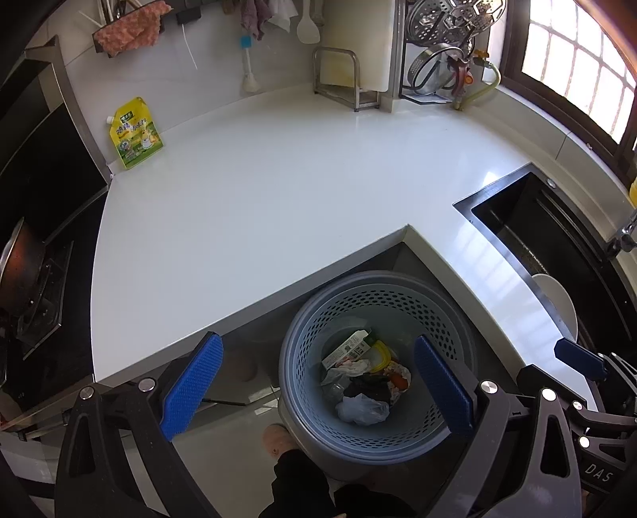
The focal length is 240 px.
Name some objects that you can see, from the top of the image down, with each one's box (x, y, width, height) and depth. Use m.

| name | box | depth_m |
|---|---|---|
| yellow pouch | [363, 340, 28, 33] | 0.514 |
| white plastic bag | [330, 359, 41, 18] | 0.464 |
| white plastic bag | [336, 394, 53, 32] | 0.371 |

